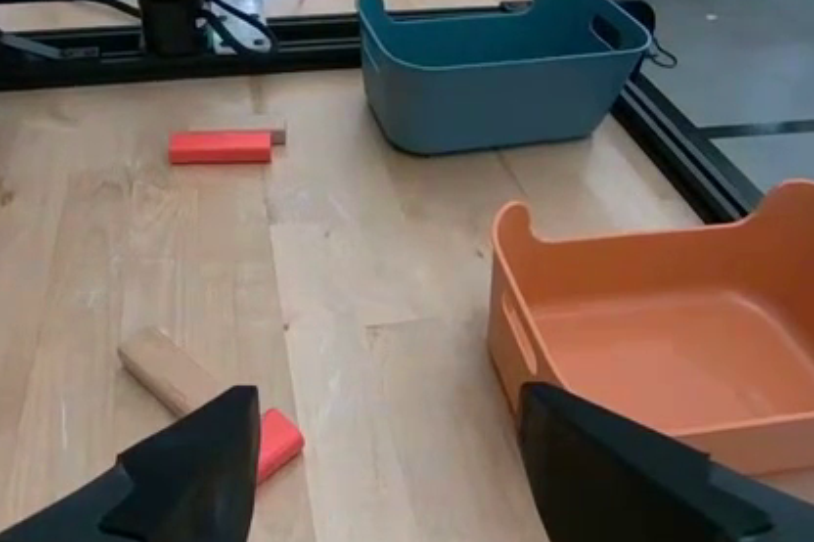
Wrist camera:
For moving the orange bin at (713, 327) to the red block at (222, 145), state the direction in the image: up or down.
up
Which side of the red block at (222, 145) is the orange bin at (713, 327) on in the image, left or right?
right
